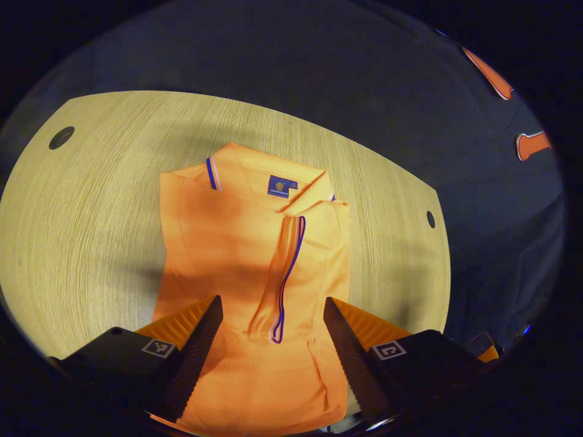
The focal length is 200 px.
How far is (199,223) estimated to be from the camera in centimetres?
19.0

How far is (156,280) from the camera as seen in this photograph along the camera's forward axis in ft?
0.51

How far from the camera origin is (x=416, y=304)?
310 mm

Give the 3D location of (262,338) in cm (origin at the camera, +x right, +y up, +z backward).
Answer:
(-2.9, -15.0, -17.4)

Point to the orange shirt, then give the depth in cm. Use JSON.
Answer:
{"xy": [249, 243], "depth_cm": 20.5}

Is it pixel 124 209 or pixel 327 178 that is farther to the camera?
pixel 327 178

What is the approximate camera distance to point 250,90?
26.1cm

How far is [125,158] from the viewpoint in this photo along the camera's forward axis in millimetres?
175

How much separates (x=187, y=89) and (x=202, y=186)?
0.24 meters

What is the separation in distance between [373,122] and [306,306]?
15.00 inches

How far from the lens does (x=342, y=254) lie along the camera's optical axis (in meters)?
0.26

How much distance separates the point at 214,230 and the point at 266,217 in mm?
63

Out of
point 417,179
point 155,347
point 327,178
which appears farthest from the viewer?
point 417,179

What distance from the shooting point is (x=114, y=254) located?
14.1cm

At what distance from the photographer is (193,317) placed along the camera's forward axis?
100mm

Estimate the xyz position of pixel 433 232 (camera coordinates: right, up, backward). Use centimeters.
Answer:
(39.0, -4.0, -42.7)

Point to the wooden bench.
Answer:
(85, 206)

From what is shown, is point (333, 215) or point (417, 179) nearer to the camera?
point (333, 215)

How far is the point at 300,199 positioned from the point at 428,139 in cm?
35.9
